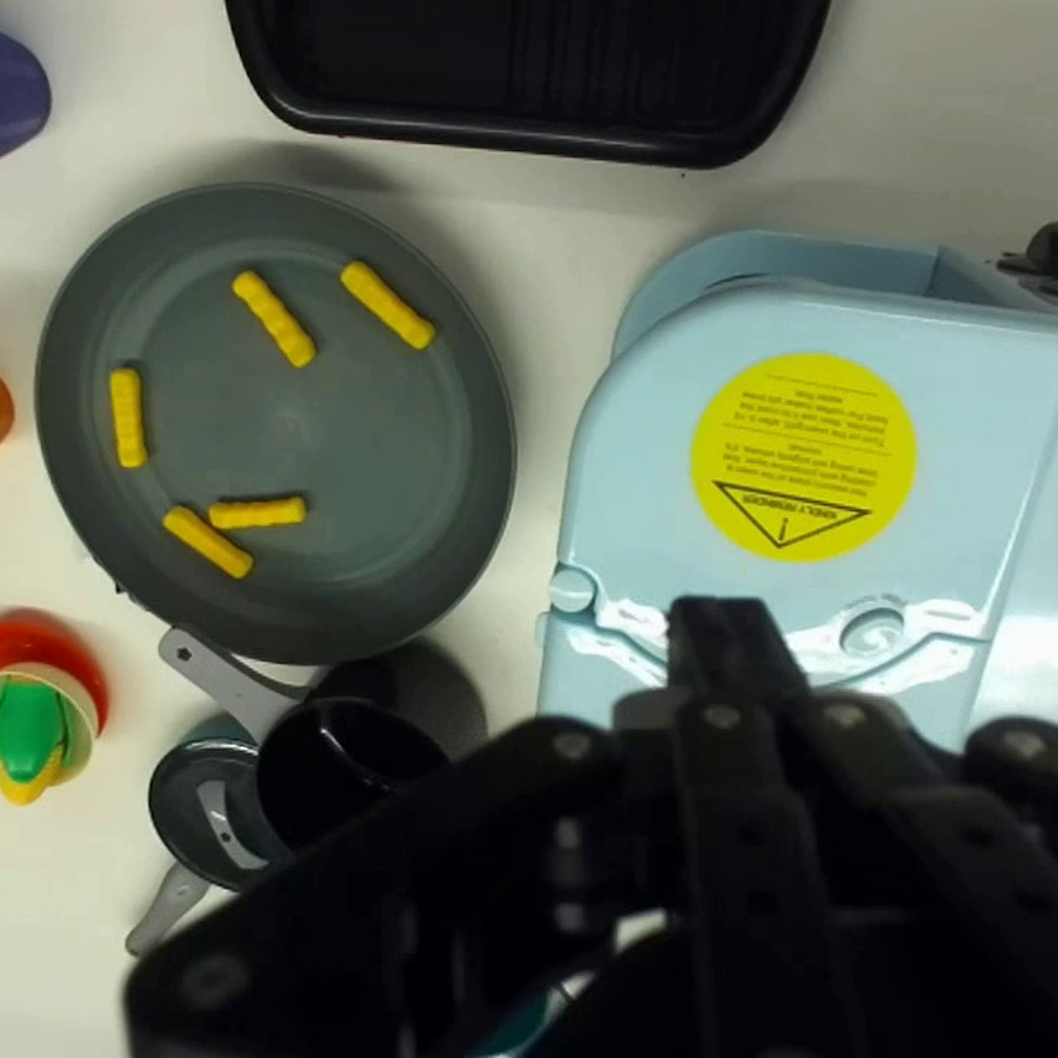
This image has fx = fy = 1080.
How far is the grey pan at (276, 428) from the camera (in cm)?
58.0
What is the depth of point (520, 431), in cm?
55.4
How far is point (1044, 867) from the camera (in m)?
0.093
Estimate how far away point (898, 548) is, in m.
0.328
